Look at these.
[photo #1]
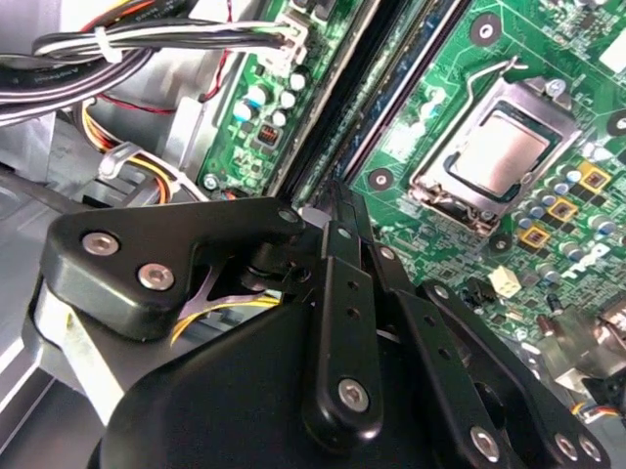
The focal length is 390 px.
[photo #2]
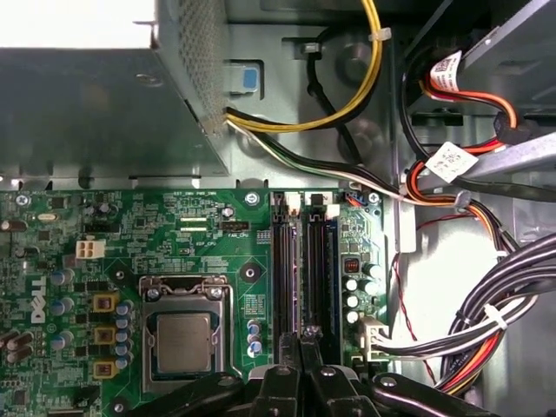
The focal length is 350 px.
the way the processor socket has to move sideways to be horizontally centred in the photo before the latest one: left.
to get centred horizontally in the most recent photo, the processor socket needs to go right.
